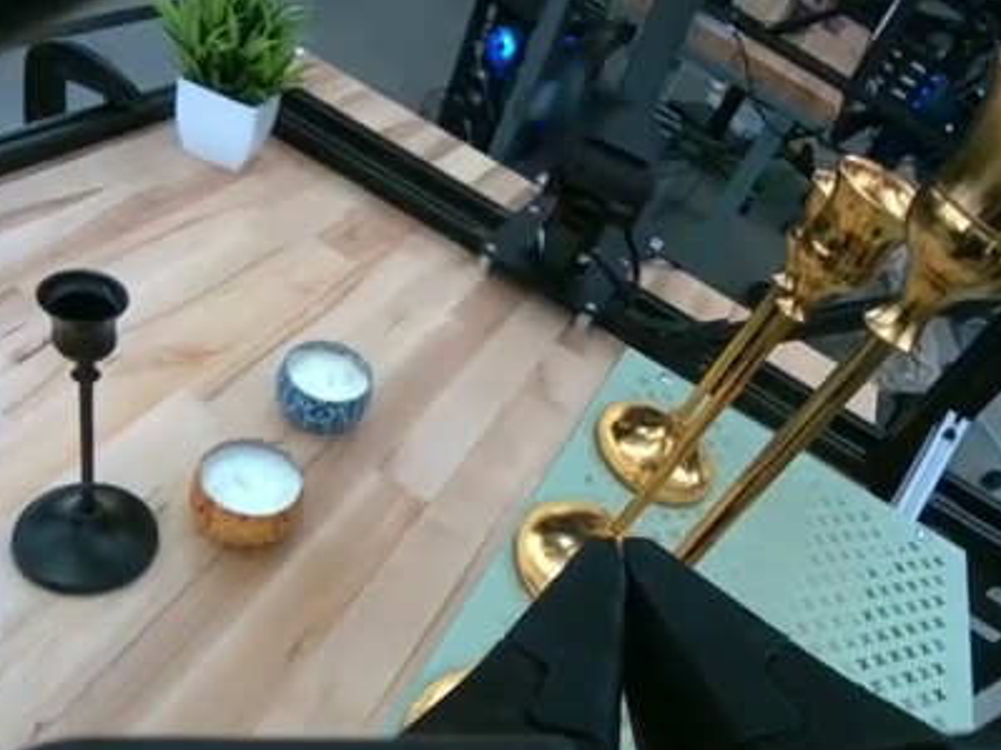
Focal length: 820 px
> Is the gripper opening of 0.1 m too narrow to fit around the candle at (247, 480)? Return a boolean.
false
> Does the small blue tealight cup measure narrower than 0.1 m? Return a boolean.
true
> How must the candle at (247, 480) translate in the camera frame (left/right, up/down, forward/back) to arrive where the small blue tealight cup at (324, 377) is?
right 0.020 m; up 0.068 m; forward 0.094 m
